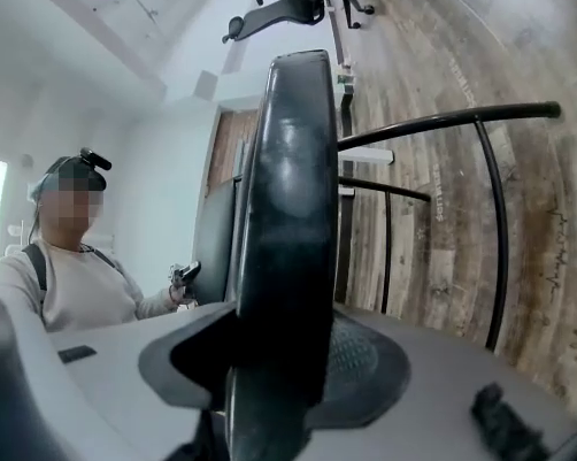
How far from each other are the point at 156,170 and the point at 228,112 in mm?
1126

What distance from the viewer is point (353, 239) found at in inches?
56.83

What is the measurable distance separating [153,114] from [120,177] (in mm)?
1038

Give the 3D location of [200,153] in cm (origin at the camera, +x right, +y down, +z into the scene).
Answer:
(-92.9, -81.5, 159.5)

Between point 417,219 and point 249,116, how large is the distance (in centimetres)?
192.3

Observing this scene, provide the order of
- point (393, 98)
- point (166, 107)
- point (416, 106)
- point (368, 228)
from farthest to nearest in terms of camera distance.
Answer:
point (166, 107)
point (368, 228)
point (393, 98)
point (416, 106)

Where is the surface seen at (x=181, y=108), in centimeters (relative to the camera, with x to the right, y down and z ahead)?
(-130.1, -149.0, 159.4)

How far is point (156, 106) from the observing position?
158.3 cm

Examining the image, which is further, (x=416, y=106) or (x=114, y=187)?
(x=114, y=187)

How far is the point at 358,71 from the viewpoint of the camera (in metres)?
1.17

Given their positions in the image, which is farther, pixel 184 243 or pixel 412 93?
pixel 184 243

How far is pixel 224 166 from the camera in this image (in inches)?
66.92

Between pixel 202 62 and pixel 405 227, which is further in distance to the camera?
pixel 202 62

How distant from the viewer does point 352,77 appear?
1.29 metres

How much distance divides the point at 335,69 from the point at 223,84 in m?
1.27

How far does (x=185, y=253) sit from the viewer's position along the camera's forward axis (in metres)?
1.56

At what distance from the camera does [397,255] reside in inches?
28.52

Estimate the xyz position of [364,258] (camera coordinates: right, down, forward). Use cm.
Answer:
(51.7, 19.0, 113.9)

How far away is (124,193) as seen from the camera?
1.71 metres

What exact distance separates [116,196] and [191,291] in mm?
2428

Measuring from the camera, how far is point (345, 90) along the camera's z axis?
138.2 cm

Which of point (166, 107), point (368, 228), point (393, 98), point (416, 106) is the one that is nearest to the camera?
point (416, 106)

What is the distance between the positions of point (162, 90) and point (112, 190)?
5.244 feet
